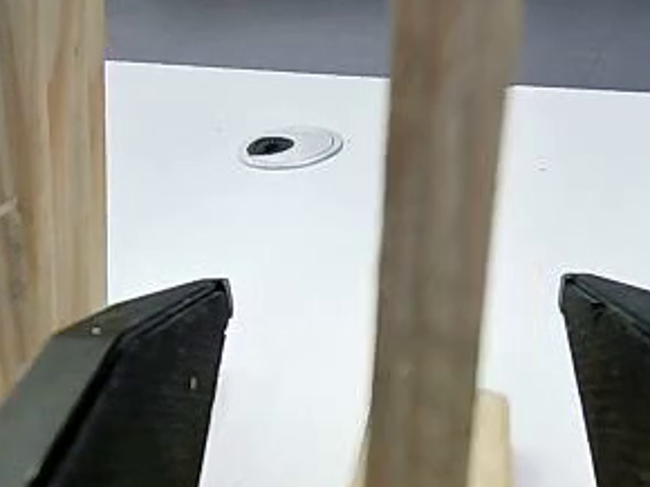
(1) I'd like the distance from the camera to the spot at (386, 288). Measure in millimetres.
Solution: 71mm
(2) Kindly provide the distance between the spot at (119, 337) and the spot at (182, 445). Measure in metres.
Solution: 0.019m
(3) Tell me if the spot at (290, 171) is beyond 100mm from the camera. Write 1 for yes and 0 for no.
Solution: 1
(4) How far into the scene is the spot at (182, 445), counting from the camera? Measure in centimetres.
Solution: 8.4cm
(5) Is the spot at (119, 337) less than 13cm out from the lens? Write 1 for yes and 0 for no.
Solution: 1
